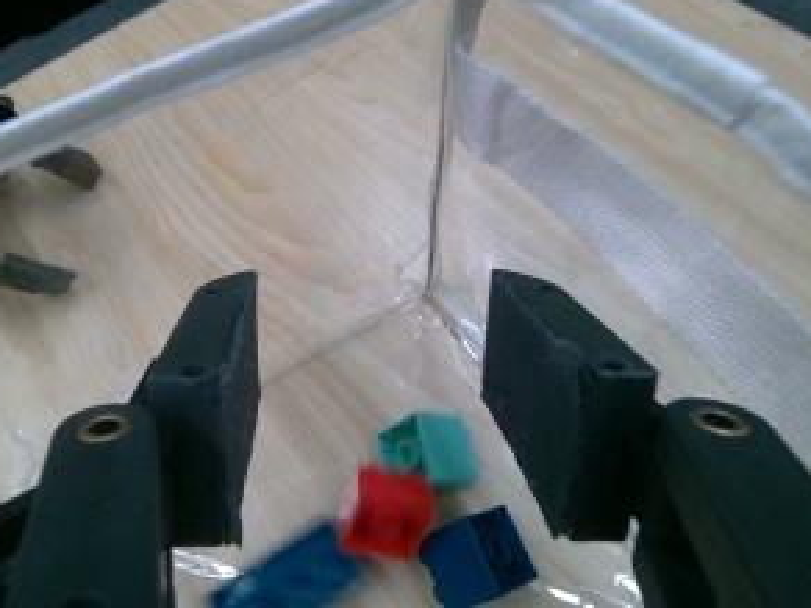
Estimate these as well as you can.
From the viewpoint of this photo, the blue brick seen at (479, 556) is 23.7 centimetres away.
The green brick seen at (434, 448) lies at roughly 26.5 centimetres from the camera.
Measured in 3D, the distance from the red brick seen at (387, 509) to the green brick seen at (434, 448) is 4.1 centimetres.
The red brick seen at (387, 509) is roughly 3.4 centimetres across.
